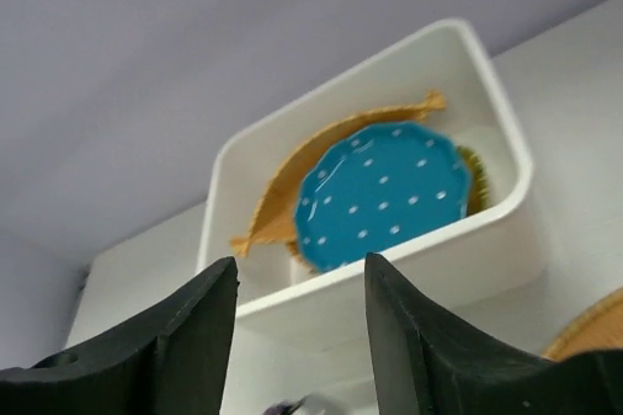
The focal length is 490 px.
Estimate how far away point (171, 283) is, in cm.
82.9
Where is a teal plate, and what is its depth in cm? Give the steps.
Pixel: (393, 182)
Opposite edges: (294, 220), (459, 154)
Size in pixels = sqrt((459 - 294)**2 + (220 - 154)**2) = 178 px
Physical size ~ 19.1 cm
Depth = focal length * physical size / size in pixels = 490 * 19.1 / 178 = 52.6 cm
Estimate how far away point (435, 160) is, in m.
0.513
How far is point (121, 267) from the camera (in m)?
0.957
